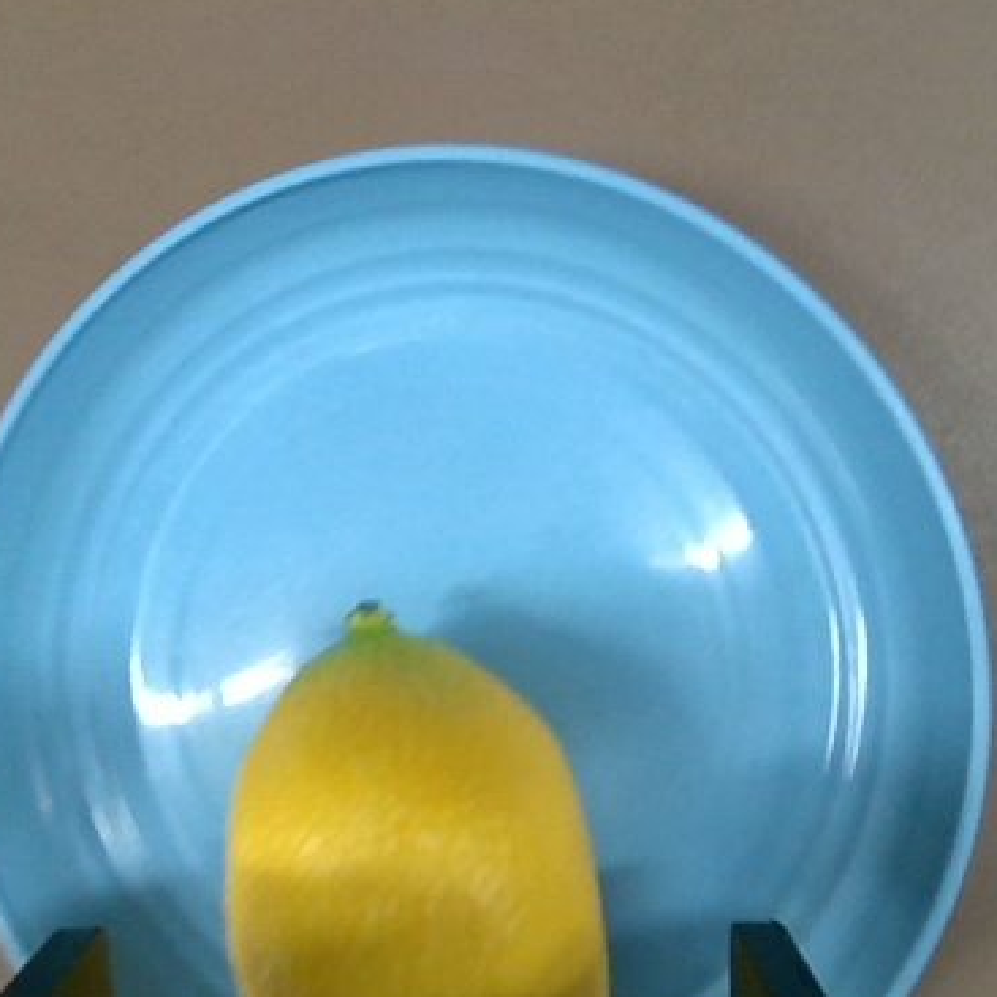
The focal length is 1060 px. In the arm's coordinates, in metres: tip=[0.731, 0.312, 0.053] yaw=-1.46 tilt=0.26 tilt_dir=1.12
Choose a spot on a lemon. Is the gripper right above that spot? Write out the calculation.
Lemon: at (417, 897)
Going straight down, the gripper lands at: (423, 938)
Error right in the image ~ 0.002 m
Error up in the image ~ 0.011 m
Image right, in the arm's axes = (cos(yaw), sin(yaw)) = (cos(-1.46), sin(-1.46)) = (0.111, -0.994)
Image up, in the arm's axes = (-sin(yaw), cos(yaw)) = (0.994, 0.111)
Move = error right * image right + error up * image up = 0.002 * (0.111, -0.994) + 0.011 * (0.994, 0.111) = (0.011, -0.001) m
Target = tip + move = (0.731, 0.312) + (0.011, -0.001) = (0.742, 0.311) m
Length of the move = sqrt(0.011**2 + (-0.001)**2) = 0.011 m
Lined up (within 0.02 m)? 0.011 < 0.02, so yes
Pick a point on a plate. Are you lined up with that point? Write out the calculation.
Plate: at (810, 392)
Going straight down, the gripper lands at: (423, 938)
Error right in the image ~ 0.062 m
Error up in the image ~ 0.089 m
Image right, in the arm's axes = (cos(yaw), sin(yaw)) = (cos(-1.46), sin(-1.46)) = (0.111, -0.994)
Image up, in the arm's axes = (-sin(yaw), cos(yaw)) = (0.994, 0.111)
Move = error right * image right + error up * image up = 0.062 * (0.111, -0.994) + 0.089 * (0.994, 0.111) = (0.095, -0.052) m
Target = tip + move = (0.731, 0.312) + (0.095, -0.052) = (0.826, 0.260) m
Length of the move = sqrt(0.095**2 + (-0.052)**2) = 0.108 m
Lined up (within 0.02 m)? 0.108 >= 0.02, so no
